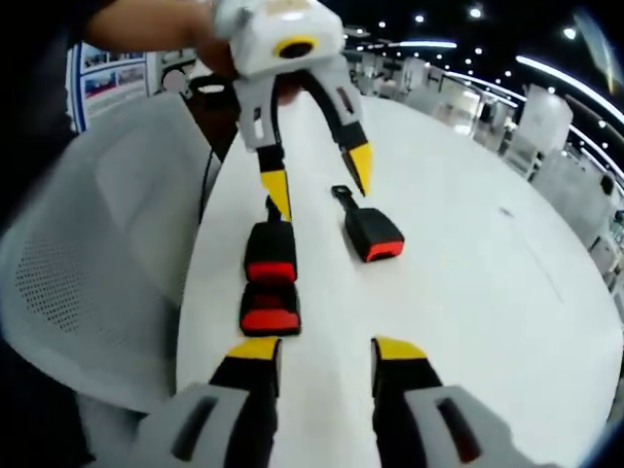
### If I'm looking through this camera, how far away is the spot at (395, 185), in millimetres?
374 mm

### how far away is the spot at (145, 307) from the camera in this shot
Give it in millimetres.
160 mm

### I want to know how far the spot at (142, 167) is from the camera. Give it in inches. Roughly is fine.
8 in

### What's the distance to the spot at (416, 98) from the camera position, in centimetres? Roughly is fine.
136 cm

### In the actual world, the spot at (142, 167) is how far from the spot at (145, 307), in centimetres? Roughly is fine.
17 cm

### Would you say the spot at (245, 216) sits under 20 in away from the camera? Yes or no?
Yes

